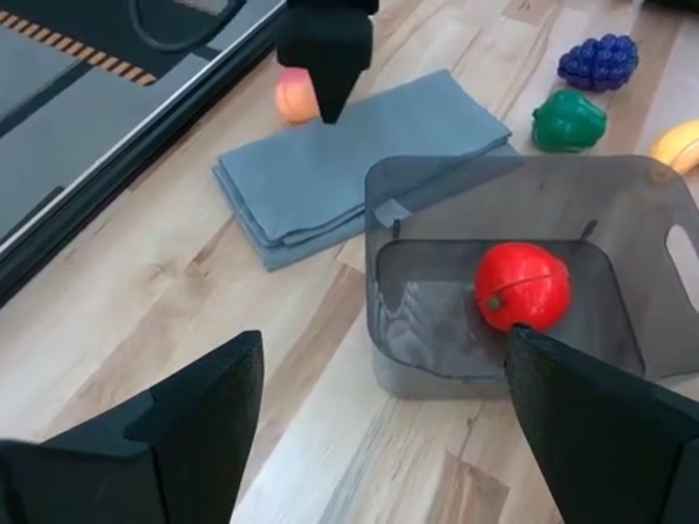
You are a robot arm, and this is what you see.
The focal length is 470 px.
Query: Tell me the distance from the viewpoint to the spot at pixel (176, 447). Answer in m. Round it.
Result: roughly 0.06 m
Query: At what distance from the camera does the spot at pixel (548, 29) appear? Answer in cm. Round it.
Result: roughly 51 cm
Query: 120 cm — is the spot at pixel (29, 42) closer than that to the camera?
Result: no
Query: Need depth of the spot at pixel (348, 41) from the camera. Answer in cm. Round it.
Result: roughly 30 cm
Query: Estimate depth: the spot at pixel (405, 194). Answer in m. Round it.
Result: roughly 0.33 m
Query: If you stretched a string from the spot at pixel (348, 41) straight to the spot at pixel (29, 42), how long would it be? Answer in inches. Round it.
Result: roughly 90 in
